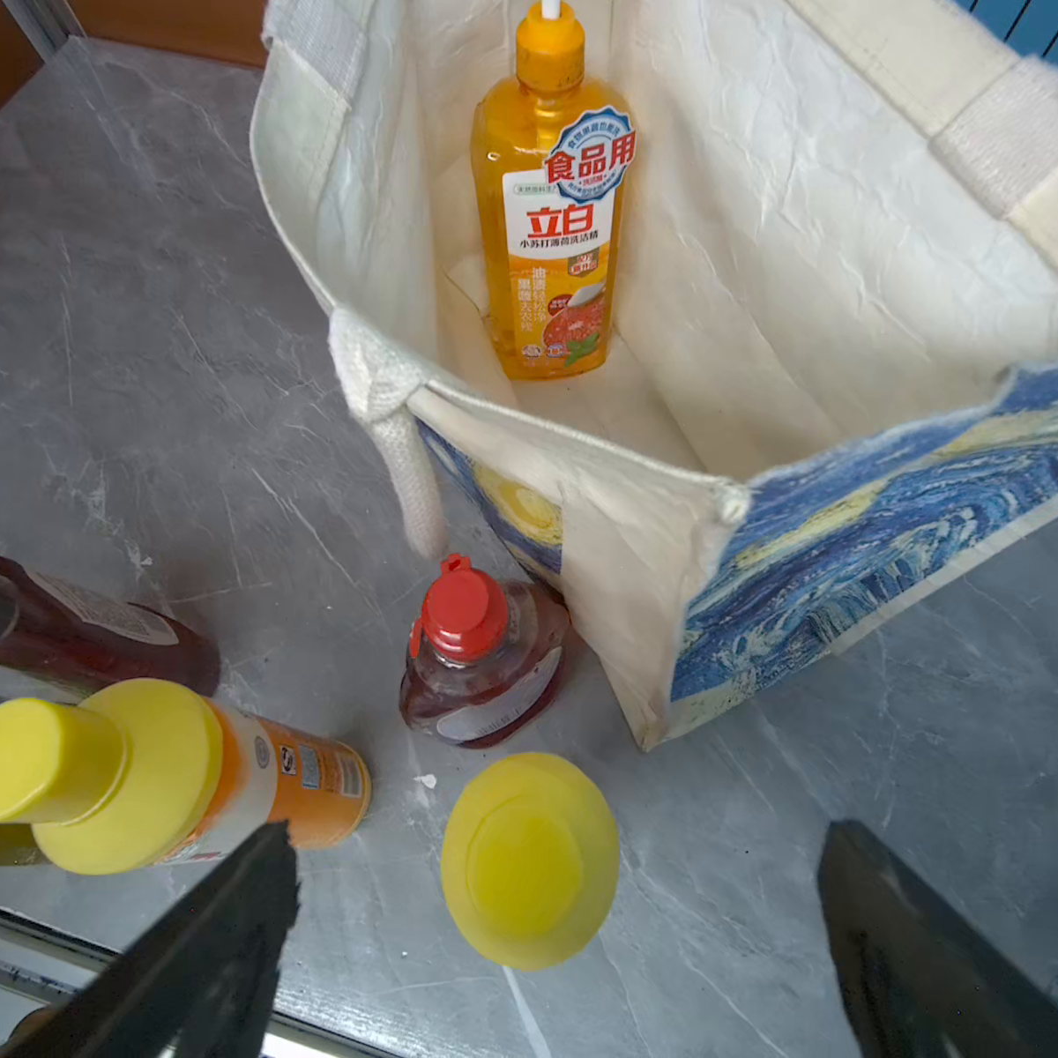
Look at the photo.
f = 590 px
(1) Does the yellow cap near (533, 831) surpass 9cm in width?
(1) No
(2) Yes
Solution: 1
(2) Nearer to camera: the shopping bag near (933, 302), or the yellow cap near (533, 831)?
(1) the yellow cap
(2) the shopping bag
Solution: 1
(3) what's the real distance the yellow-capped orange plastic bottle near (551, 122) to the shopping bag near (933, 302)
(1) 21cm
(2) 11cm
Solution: 1
